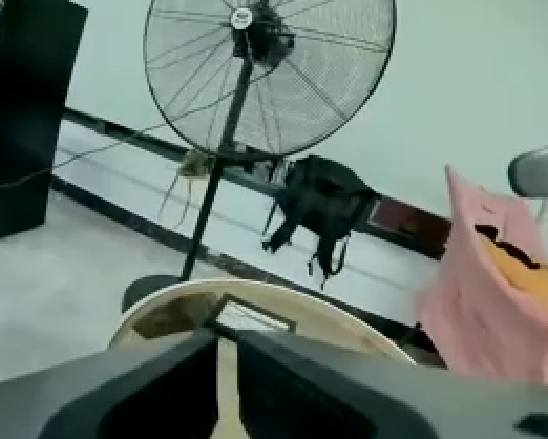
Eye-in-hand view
(1) Where in the image do you see the tall floor fan, and how far from the camera (in feet)? If it isn't there, say "N/A".
Solution: (x=269, y=30), 2.8 feet
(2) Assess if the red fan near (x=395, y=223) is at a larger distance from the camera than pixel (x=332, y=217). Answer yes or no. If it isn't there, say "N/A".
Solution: N/A
(3) Compute the norm of the vector from pixel (x=80, y=175) to pixel (x=124, y=17). (Unit: feet)
Solution: Best guess: 3.5 feet.
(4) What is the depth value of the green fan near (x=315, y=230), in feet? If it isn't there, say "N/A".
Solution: N/A
